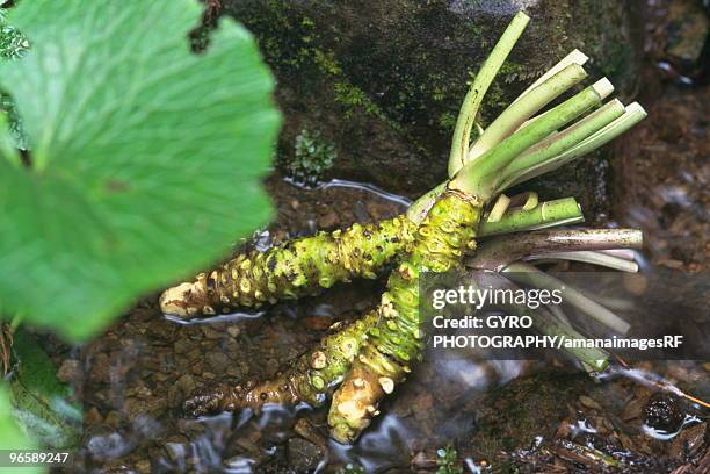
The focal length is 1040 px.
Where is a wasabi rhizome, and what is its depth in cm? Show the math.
Position in the image: (425, 246)
Edge pixels: (192, 414), (637, 103)
Apparent size = √((637 - 192)² + (414 - 103)²) = 543 px
Physical size ≈ 29.5 cm
Depth = focal length × physical size / apparent size = 1040 × 29.5 / 543 = 56.5 cm
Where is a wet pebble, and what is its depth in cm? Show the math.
Position in the image: (664, 413)
Edge pixels: (649, 400), (680, 426)
Apparent size = √((680 - 649)² + (426 - 400)²) = 40 px
Physical size ≈ 2.3 cm
Depth = focal length × physical size / apparent size = 1040 × 2.3 / 40 = 59.8 cm
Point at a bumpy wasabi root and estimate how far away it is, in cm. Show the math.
Position in the image: (327, 260)
Edge pixels: (160, 302), (574, 201)
Apparent size = √((574 - 160)² + (302 - 201)²) = 426 px
Physical size ≈ 23.6 cm
Depth = focal length × physical size / apparent size = 1040 × 23.6 / 426 = 57.6 cm
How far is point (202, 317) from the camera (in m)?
0.603
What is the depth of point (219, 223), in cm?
40.3
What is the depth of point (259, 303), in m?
0.596
